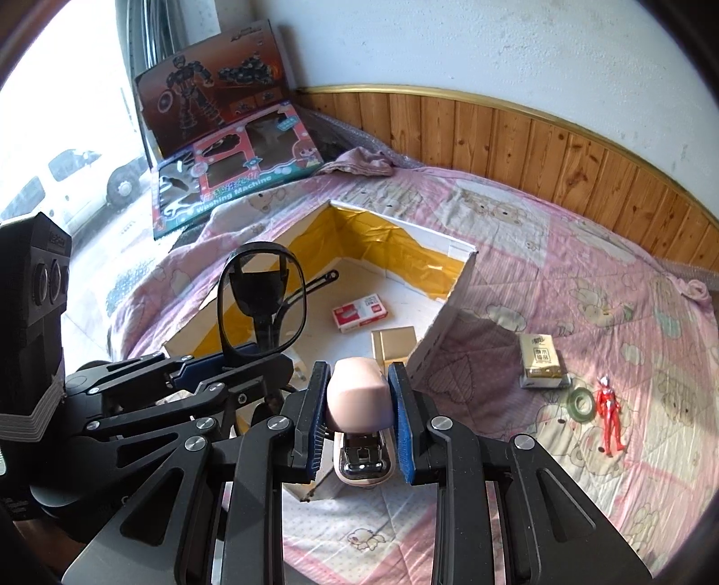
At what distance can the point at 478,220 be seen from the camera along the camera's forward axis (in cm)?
52.1

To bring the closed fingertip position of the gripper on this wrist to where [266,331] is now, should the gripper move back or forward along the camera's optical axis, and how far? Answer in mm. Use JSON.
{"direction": "forward", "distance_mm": 29}

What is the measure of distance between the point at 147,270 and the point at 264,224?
0.995ft

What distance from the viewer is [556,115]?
378 millimetres

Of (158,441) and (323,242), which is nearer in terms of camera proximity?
(158,441)

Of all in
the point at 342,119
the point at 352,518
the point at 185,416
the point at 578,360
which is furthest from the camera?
the point at 342,119

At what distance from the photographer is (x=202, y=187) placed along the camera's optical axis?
0.60m

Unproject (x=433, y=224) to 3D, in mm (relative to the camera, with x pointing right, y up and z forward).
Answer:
(154, 146, 523)

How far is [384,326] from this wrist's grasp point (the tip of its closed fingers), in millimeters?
257

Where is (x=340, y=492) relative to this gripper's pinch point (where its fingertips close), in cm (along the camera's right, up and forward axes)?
(-1.8, -17.5, 11.9)

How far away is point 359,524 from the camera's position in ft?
0.73

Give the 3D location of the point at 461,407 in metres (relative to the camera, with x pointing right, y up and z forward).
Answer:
(0.126, -0.130, 0.296)

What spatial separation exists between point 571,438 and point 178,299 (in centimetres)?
69.3

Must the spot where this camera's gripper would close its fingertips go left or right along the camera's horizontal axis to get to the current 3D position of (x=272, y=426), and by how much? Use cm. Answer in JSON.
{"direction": "left", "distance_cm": 2.7}

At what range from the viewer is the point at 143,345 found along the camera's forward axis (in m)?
0.40

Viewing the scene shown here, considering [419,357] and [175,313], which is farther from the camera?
[175,313]

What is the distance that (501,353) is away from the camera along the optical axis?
33.4 centimetres

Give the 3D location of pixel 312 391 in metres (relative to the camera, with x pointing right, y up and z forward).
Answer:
(-0.016, -0.034, 0.097)

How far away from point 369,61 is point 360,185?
359 mm

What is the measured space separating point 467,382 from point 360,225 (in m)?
0.26

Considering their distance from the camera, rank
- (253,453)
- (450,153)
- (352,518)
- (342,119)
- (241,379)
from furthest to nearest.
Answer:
(342,119), (450,153), (352,518), (241,379), (253,453)

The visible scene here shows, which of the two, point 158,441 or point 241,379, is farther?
point 241,379

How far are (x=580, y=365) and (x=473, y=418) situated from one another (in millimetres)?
193

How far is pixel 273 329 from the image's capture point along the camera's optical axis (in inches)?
6.25

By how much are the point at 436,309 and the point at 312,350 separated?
186 millimetres

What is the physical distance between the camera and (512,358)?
1.069 feet

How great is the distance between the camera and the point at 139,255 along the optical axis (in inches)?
21.19
